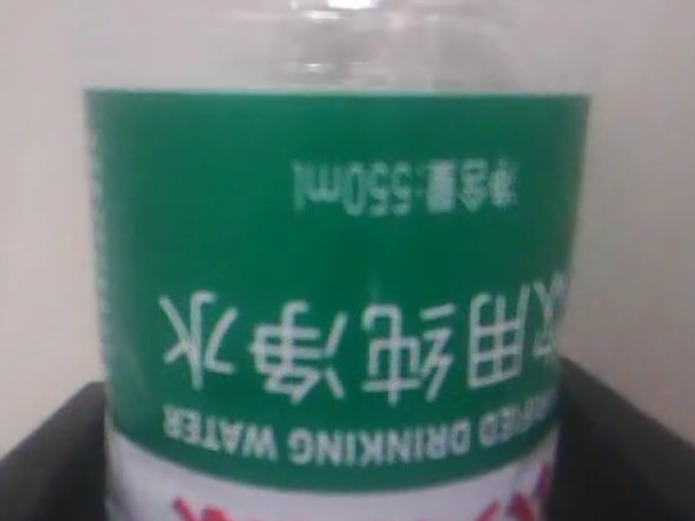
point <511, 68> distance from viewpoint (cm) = 13.8
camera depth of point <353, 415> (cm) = 8.2
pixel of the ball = ball not found
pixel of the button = not in the image
